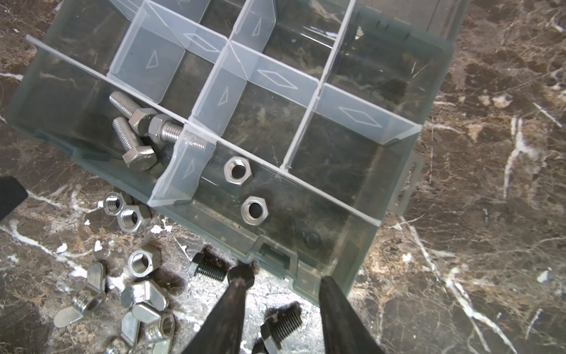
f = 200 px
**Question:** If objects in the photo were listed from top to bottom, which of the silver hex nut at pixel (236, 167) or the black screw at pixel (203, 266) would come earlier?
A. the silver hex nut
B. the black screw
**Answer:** A. the silver hex nut

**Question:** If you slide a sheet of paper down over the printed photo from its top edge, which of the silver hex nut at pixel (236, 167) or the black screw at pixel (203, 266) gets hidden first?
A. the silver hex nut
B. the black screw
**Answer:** A. the silver hex nut

